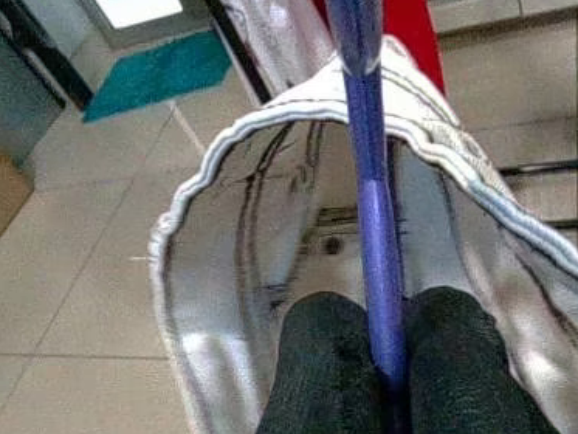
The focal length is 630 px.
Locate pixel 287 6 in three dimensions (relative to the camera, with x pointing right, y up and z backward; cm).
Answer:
(-0.1, 25.1, -78.1)

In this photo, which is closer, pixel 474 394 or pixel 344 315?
pixel 474 394

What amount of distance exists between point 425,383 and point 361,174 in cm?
3.0

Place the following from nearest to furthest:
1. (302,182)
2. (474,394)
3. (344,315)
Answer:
(474,394), (344,315), (302,182)

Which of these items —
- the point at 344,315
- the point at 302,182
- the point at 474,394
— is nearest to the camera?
the point at 474,394

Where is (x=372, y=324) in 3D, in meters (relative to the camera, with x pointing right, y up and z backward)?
(0.011, -0.014, -0.081)

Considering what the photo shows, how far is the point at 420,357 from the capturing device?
0.246 ft

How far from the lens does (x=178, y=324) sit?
0.156 meters

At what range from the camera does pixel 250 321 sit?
0.511 feet

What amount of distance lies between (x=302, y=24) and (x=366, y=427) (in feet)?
2.552

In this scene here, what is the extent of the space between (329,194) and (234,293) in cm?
3.3

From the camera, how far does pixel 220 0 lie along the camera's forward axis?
0.918 meters

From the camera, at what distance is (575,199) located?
39.90 inches

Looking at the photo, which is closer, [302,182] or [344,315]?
[344,315]

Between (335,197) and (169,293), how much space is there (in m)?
0.046

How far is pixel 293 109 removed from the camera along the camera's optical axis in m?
0.125

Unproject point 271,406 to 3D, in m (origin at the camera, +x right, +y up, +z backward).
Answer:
(-0.002, -0.022, -0.072)

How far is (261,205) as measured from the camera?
0.148 m

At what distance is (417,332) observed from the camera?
80mm

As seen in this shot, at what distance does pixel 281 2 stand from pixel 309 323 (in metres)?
0.739

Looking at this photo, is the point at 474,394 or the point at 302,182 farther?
the point at 302,182

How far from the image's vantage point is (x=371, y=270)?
85 millimetres
